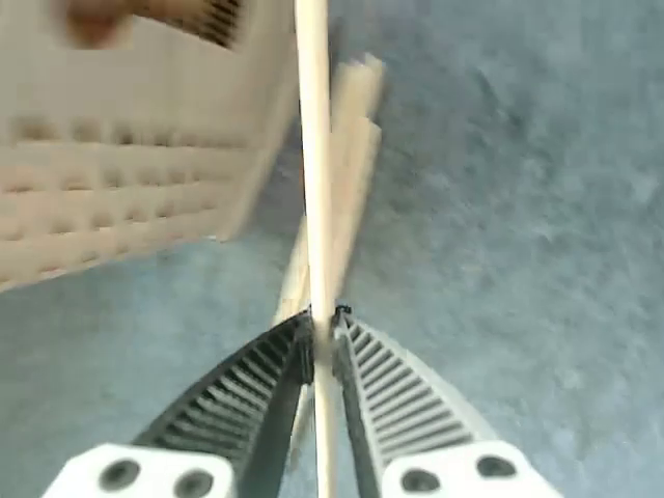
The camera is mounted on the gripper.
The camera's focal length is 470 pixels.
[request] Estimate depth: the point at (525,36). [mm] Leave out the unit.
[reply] 183
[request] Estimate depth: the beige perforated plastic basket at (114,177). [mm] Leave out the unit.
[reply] 155
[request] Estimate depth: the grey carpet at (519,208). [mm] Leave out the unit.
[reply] 197
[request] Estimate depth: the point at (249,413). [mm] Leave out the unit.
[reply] 90
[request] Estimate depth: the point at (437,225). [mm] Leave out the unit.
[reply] 210
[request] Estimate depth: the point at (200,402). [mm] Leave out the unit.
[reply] 92
